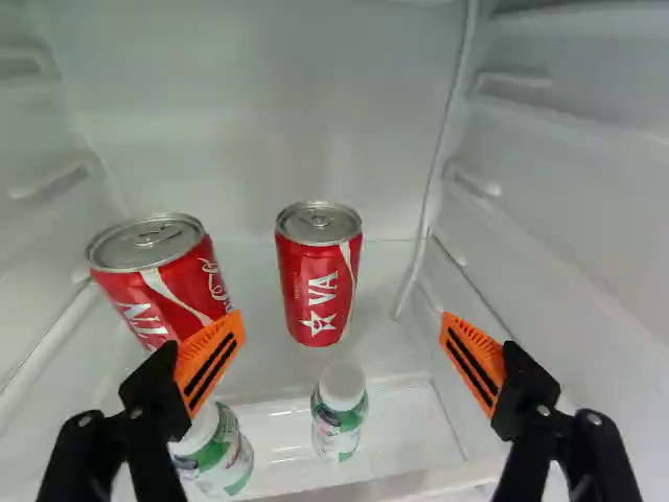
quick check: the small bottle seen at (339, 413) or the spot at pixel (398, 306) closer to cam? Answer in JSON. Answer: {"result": "small bottle seen at (339, 413)"}
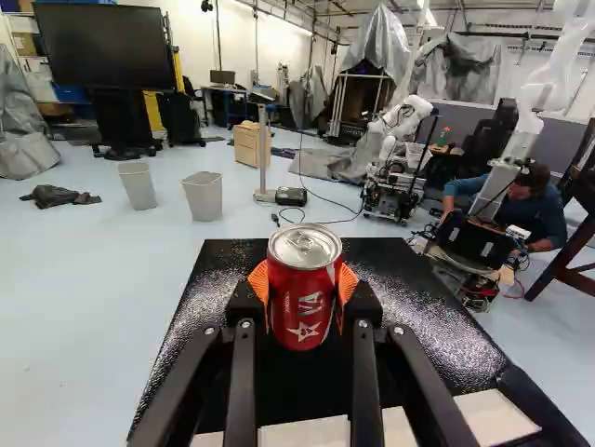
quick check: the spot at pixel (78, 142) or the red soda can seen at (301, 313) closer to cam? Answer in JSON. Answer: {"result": "red soda can seen at (301, 313)"}
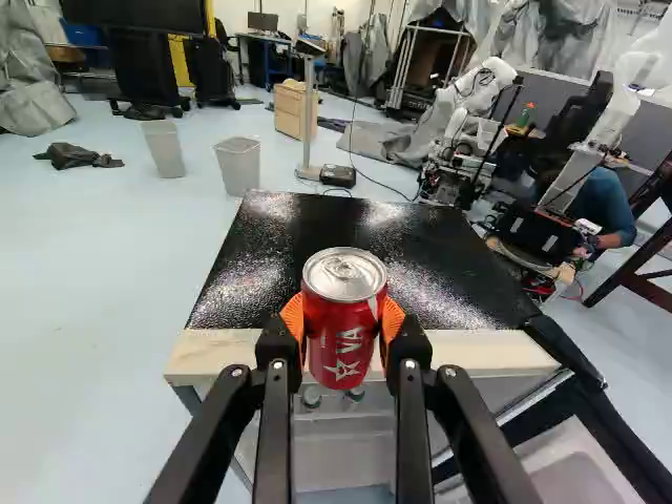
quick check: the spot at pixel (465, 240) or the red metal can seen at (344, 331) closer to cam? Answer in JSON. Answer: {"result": "red metal can seen at (344, 331)"}
